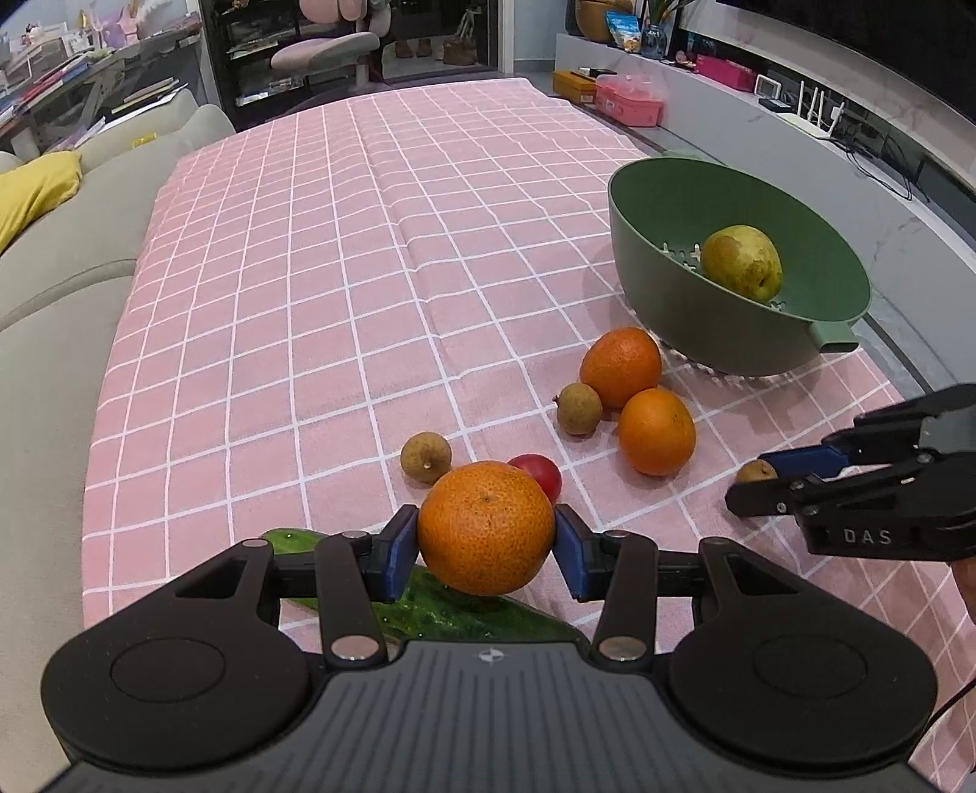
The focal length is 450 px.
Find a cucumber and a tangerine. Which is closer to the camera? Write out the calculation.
Cucumber: at (464, 617), depth ≈ 15.9 cm
Tangerine: at (487, 528), depth ≈ 12.4 cm
Compare the depths: 12.4 < 15.9
Closer: tangerine
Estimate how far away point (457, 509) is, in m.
0.13
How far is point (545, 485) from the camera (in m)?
0.21
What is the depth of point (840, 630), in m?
0.05
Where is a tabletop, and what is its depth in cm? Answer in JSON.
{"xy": [305, 275], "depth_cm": 33.8}
